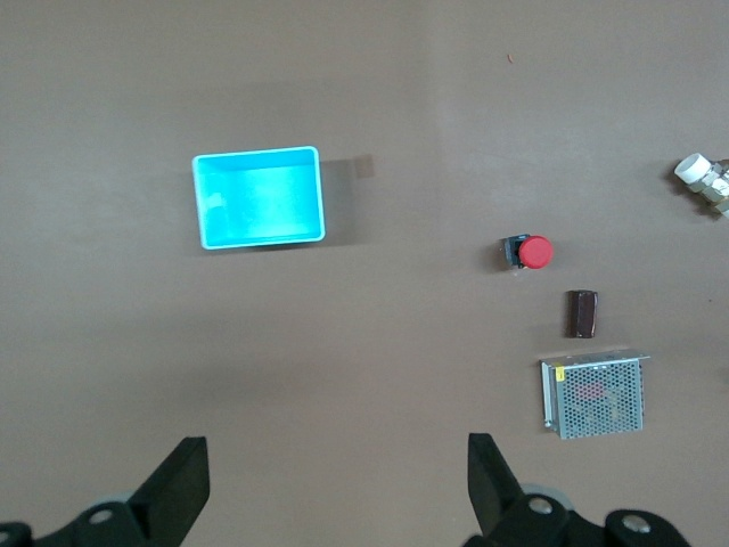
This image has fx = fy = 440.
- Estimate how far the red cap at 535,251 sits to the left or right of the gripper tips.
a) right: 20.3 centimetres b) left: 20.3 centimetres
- a) right: 20.3 centimetres
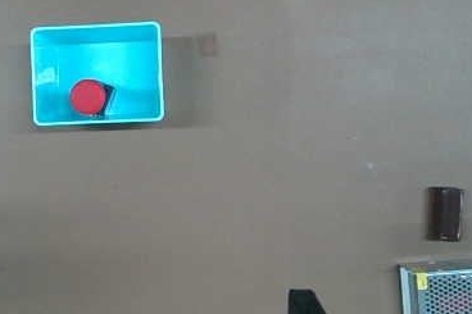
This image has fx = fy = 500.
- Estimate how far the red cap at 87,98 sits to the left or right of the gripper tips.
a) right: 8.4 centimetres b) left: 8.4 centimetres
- b) left: 8.4 centimetres
